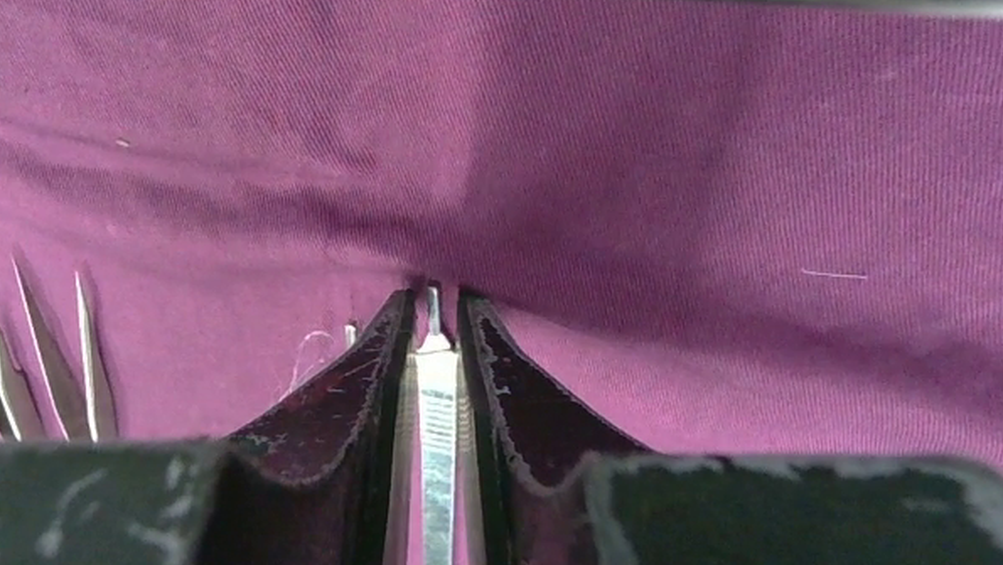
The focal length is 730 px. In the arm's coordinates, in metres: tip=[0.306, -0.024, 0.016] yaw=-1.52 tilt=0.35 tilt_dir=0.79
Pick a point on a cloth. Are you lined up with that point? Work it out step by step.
Cloth: pixel (255, 145)
Going straight down, the gripper lands at: (437, 302)
Gap right in the picture: about -0.033 m
Gap up in the picture: about 0.034 m
Picture right, in the arm's axes = (cos(yaw), sin(yaw)) = (cos(-1.52), sin(-1.52)) = (0.051, -0.999)
Picture up, in the arm's axes = (-sin(yaw), cos(yaw)) = (0.999, 0.051)
Move = gap right * picture right + gap up * picture up = -0.033 * (0.051, -0.999) + 0.034 * (0.999, 0.051) = (0.032, 0.035) m
Goal = tip + move = (0.306, -0.024) + (0.032, 0.035) = (0.338, 0.011) m
Distance to move = sqrt(0.032^2 + 0.035^2) = 0.047 m
Lined up (within 0.02 m)? 0.047 >= 0.02, so no
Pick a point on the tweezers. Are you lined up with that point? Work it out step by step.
Tweezers: pixel (86, 415)
Going straight down, the gripper lands at: (437, 302)
Gap right in the picture: about -0.108 m
Gap up in the picture: about -0.073 m
Picture right, in the arm's axes = (cos(yaw), sin(yaw)) = (cos(-1.52), sin(-1.52)) = (0.051, -0.999)
Picture up, in the arm's axes = (-sin(yaw), cos(yaw)) = (0.999, 0.051)
Move = gap right * picture right + gap up * picture up = -0.108 * (0.051, -0.999) + (-0.073) * (0.999, 0.051) = (-0.078, 0.104) m
Goal = tip + move = (0.306, -0.024) + (-0.078, 0.104) = (0.228, 0.080) m
Distance to move = sqrt((-0.078)^2 + 0.104^2) = 0.130 m
Lined up (within 0.02 m)? 0.130 >= 0.02, so no
